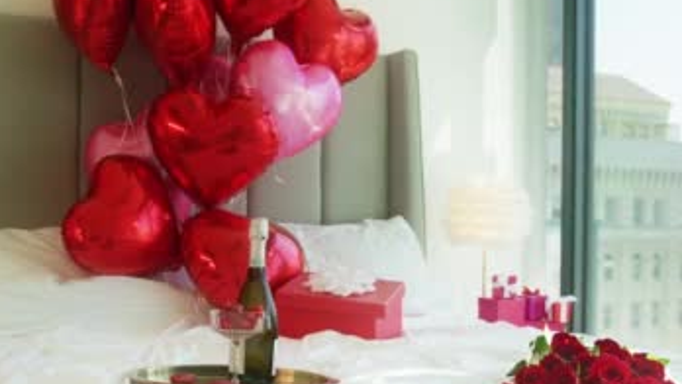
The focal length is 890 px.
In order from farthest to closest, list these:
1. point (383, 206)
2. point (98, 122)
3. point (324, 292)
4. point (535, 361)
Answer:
point (383, 206) > point (98, 122) > point (324, 292) > point (535, 361)

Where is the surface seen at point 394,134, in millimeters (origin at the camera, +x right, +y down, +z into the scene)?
(179, -192, 2990)

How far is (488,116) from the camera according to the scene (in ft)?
11.7

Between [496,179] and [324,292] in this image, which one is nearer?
[324,292]

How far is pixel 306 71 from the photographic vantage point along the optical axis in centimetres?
235

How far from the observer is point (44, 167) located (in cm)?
239

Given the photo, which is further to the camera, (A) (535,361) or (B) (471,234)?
(B) (471,234)

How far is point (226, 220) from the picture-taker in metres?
2.13

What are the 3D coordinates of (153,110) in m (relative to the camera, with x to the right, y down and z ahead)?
(-0.46, -0.20, 2.16)

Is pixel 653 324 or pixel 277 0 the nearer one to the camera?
pixel 277 0

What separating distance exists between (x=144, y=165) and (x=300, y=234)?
0.57 meters

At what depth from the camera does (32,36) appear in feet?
7.91

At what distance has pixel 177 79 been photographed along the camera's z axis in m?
2.33

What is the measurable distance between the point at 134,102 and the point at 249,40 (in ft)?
1.26

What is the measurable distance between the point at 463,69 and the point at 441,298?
3.76 feet

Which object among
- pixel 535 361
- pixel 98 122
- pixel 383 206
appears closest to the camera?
pixel 535 361

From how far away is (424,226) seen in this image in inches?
119

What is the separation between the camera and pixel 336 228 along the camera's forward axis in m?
2.66

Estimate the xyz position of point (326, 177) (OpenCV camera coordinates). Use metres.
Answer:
(-0.05, -0.05, 2.85)

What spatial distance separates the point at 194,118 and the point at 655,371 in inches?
47.0

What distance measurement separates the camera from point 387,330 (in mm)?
2035

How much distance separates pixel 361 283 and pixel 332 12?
2.63ft

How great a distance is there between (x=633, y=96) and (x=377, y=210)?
1.14 metres
